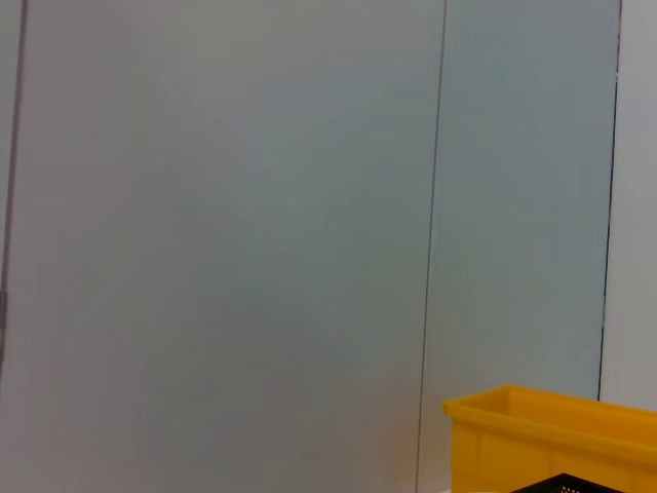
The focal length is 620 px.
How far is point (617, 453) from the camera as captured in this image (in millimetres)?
450

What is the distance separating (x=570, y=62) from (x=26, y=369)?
2.430 feet

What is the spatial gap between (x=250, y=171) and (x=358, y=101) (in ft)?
0.45

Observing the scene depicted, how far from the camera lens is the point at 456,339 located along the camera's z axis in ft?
2.24

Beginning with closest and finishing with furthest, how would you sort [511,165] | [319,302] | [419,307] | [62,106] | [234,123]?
1. [62,106]
2. [234,123]
3. [319,302]
4. [419,307]
5. [511,165]

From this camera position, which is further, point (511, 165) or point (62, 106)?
point (511, 165)

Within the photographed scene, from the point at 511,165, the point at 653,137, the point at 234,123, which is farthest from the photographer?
the point at 653,137

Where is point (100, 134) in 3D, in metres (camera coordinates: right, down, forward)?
(-0.143, -0.075, 0.408)

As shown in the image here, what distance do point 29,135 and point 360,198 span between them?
0.29 metres

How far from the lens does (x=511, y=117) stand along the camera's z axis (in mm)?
737

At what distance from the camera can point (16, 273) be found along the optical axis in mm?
379

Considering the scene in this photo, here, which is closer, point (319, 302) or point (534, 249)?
point (319, 302)

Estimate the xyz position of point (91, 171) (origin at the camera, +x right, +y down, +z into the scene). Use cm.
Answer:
(-14.8, -5.1, 40.5)

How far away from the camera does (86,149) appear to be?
402mm

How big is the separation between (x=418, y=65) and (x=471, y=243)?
20.4 centimetres

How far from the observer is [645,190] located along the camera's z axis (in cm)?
89.5

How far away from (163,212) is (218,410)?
15.8cm

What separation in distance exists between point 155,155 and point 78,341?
0.13 metres

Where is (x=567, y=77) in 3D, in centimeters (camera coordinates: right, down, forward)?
(31.9, -22.5, 82.2)

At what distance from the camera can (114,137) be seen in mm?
414

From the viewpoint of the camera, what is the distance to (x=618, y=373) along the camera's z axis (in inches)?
35.71

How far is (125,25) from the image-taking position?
415 millimetres
